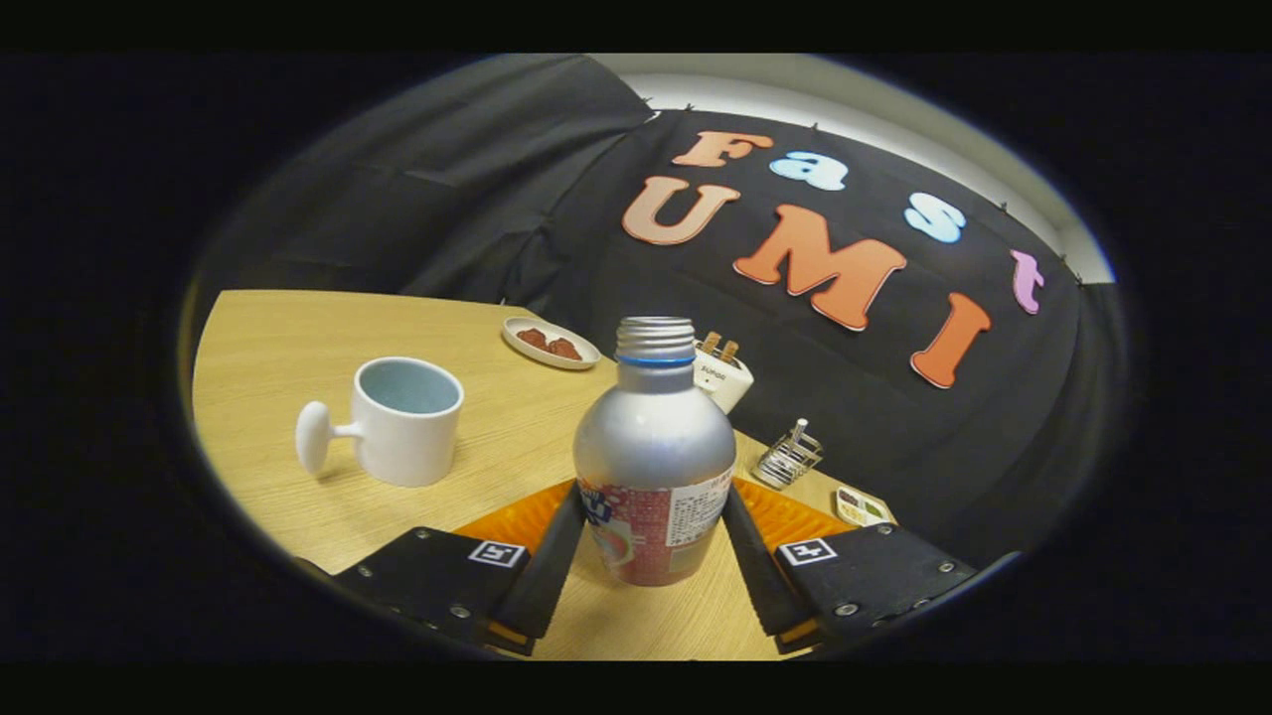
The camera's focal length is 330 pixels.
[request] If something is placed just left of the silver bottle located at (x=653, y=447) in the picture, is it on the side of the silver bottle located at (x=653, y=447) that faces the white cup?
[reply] yes
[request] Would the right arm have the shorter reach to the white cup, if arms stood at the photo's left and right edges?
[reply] no
